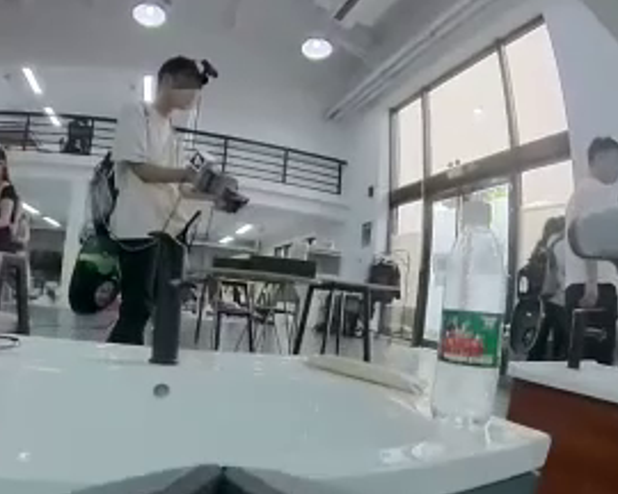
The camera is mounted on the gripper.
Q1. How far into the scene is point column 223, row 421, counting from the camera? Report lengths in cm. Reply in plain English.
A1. Point column 223, row 421 is at a depth of 24.6 cm.

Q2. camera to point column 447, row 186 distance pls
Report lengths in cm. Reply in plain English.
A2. Point column 447, row 186 lies at roughly 532.4 cm from the camera.

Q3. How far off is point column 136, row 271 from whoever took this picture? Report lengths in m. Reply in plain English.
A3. In camera coordinates, point column 136, row 271 has a depth of 1.281 m.

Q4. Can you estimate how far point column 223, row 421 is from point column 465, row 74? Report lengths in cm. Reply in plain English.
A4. Point column 223, row 421 lies at a distance from point column 465, row 74 of about 634.9 cm.

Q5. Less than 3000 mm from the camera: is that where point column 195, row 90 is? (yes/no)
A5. Yes

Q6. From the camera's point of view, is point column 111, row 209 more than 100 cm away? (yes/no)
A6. Yes

